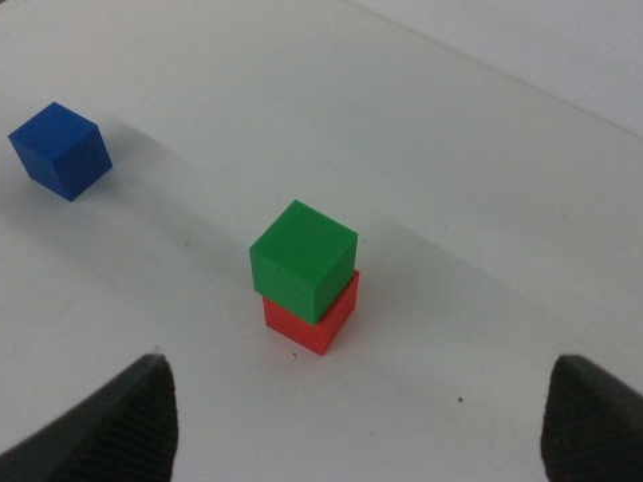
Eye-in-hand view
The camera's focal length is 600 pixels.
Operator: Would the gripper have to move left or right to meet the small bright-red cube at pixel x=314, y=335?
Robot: left
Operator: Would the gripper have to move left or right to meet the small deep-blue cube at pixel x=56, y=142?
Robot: left
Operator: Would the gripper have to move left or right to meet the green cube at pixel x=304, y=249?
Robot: left
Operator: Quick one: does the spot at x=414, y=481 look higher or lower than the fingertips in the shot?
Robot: lower
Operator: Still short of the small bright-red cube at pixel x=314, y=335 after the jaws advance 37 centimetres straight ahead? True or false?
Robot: false
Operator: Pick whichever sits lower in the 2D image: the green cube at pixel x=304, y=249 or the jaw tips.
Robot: the jaw tips
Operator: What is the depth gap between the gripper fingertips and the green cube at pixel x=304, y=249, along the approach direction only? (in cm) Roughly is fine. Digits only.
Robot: 25
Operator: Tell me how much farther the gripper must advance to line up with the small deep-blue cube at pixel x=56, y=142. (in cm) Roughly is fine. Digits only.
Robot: 38
